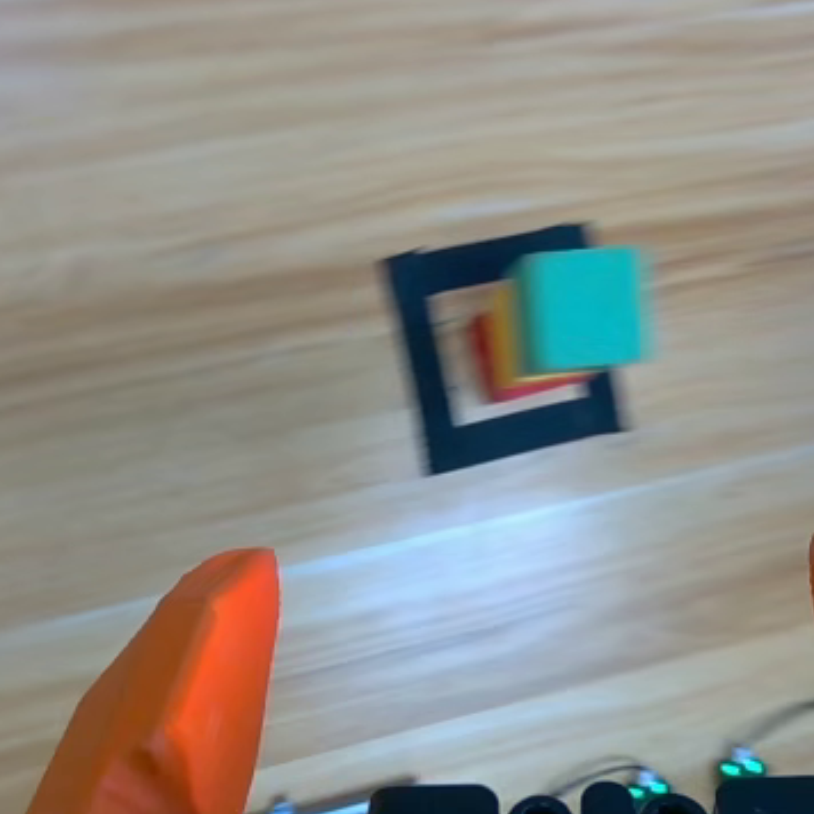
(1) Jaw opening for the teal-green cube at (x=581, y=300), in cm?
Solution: I'd put it at 4.9 centimetres.
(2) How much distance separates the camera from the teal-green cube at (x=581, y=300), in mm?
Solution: 341 millimetres from the camera.
